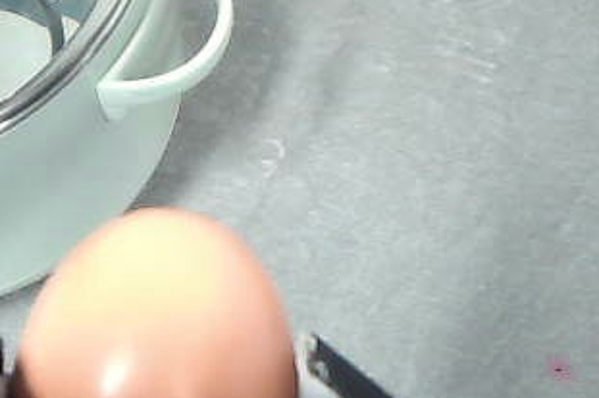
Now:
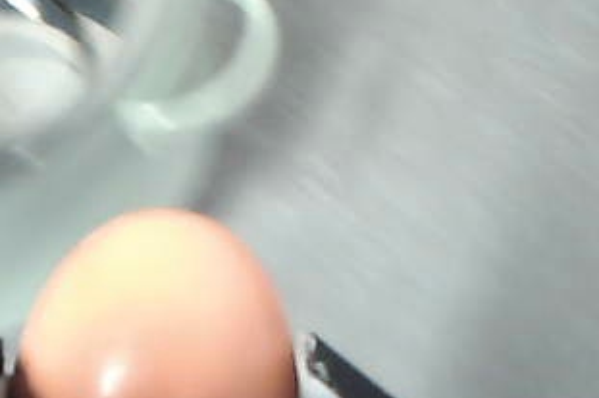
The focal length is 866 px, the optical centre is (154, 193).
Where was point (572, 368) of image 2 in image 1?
[501, 325]
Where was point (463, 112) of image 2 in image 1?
[403, 96]
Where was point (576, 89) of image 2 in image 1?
[505, 75]
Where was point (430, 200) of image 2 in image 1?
[373, 176]
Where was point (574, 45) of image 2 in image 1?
[503, 35]
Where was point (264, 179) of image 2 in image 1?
[221, 158]
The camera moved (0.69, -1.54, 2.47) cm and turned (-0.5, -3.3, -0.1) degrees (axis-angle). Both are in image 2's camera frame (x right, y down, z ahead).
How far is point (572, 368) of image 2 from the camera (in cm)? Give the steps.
In image 1: (501, 325)
Lens distortion: small
Without the rotation = (501, 325) rotated by (0.5, 3.3, 0.1) degrees = (560, 321)
Parallax in y = 321 - 368 = -47 px
Pixels from centre = 321 - 193 = 128 px
Depth = (focal length × move down - pixels from centre × move ahead) / parallax = (866 × (-1.54) - 128 × 2.47) / (-47) = (-1333.64 - 316.16) / (-47) = -1649.8 / (-47) = 35.1 cm
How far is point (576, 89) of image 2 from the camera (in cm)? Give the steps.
In image 1: (505, 75)
Lens distortion: small
Without the rotation = (505, 75) rotated by (0.5, 3.3, 0.1) degrees = (565, 65)
Parallax in y = 65 - 89 = -24 px
Pixels from centre = 65 - 193 = -128 px
Depth = (focal length × move down - pixels from centre × move ahead) / parallax = (866 × (-1.54) - (-128) × 2.47) / (-24) = (-1333.64 - (-316.16)) / (-24) = -1017.48 / (-24) = 42.4 cm
